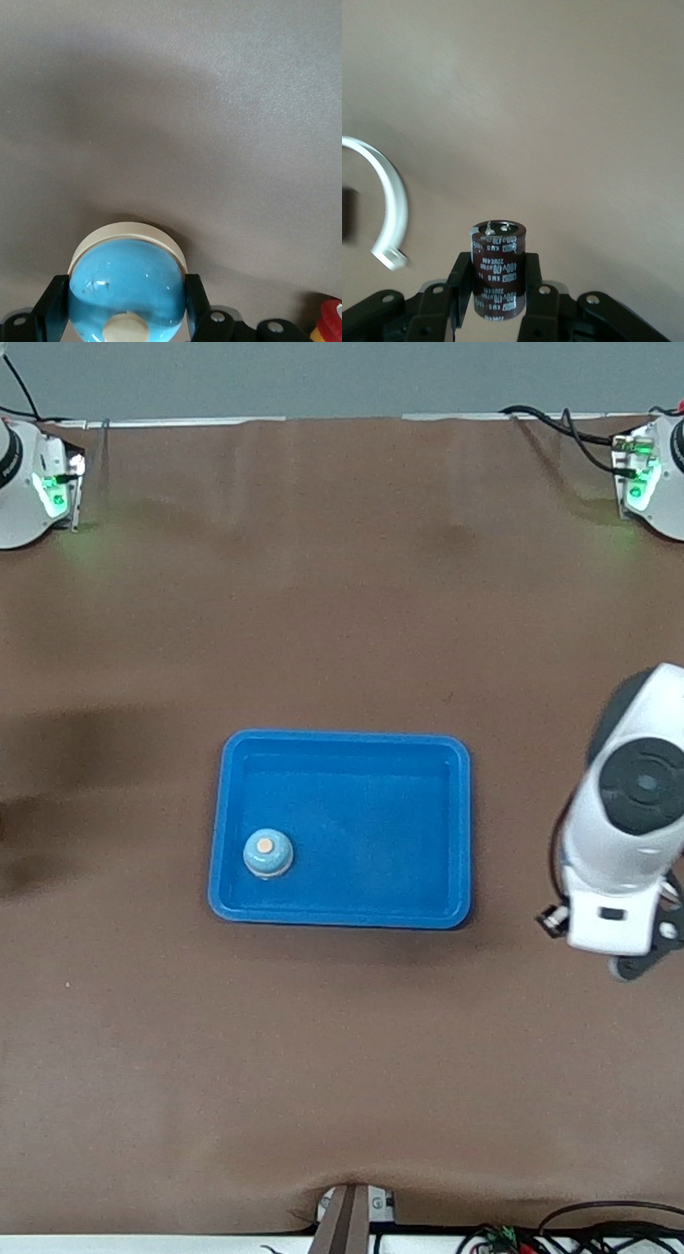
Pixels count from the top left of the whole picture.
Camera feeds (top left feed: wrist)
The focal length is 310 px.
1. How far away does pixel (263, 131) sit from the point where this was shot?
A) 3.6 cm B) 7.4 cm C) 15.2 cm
C) 15.2 cm
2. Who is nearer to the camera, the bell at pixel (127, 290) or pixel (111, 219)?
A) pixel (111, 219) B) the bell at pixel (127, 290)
B) the bell at pixel (127, 290)
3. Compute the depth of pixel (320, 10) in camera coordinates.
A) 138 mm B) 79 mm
A) 138 mm
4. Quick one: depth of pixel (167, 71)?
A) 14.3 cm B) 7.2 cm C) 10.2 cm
A) 14.3 cm
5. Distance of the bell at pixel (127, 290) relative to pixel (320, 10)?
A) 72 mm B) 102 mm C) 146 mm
C) 146 mm
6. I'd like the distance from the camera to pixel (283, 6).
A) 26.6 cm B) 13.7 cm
B) 13.7 cm
